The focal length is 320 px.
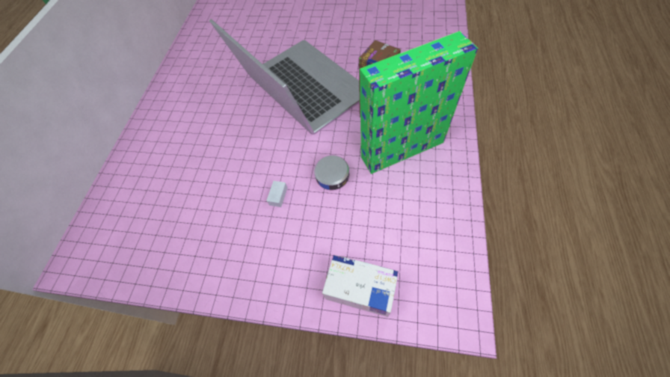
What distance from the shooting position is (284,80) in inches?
37.84

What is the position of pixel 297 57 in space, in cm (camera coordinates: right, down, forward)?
(-11.9, -41.4, 100.8)

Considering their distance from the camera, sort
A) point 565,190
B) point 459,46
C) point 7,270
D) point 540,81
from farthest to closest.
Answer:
point 540,81, point 565,190, point 7,270, point 459,46

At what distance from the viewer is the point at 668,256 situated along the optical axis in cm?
124.6

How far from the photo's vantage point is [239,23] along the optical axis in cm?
113.7

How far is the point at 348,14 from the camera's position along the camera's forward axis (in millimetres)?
1112

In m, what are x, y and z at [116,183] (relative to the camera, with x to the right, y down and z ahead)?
(-0.577, -0.013, 0.843)

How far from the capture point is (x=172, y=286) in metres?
0.698

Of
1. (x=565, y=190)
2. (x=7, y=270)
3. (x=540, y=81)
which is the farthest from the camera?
(x=540, y=81)

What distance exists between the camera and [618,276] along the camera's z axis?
4.022ft

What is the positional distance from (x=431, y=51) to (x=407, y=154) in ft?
0.874

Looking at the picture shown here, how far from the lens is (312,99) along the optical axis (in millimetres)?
916

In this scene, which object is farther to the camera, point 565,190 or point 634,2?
point 634,2

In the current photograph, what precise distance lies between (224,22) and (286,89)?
2.191 feet

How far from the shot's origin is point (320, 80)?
37.43 inches

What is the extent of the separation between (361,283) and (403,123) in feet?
1.101

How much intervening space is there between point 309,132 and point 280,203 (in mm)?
226

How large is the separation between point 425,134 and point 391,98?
19.5cm

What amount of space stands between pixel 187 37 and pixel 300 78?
0.492 metres

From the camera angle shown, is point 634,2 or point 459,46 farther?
point 634,2

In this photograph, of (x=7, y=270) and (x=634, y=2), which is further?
(x=634, y=2)

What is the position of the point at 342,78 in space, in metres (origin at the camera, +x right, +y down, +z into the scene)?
(0.023, -0.327, 0.948)

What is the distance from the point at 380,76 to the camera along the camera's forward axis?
1.834 ft
